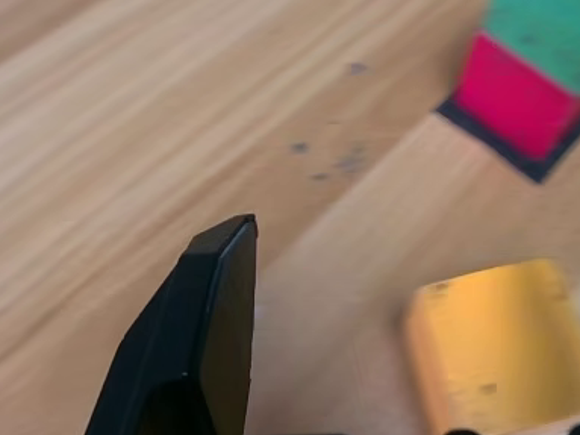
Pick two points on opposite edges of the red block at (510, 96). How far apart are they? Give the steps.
Physical span ≈ 4.1 cm
Edge pixels: (464, 72), (568, 128)
Apparent span = √((568 − 464)² + (128 − 72)²) = 118 px
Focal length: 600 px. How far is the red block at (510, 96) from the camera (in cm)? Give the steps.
Depth = focal length × physical span ÷ apparent span = 600 × 4.1 ÷ 118 = 20.8 cm
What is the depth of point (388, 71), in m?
0.235
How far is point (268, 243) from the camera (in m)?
0.199
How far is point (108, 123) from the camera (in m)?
0.219
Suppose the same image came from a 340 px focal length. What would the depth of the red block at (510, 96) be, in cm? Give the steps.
Depth = focal length × physical span ÷ apparent span = 340 × 4.1 ÷ 118 = 11.8 cm
